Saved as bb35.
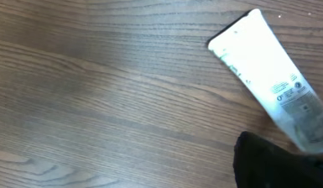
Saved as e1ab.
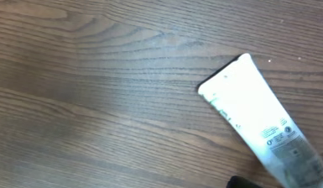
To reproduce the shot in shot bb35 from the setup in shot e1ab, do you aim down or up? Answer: down
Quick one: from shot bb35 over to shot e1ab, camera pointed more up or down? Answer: up
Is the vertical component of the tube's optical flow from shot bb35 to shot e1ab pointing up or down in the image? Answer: down
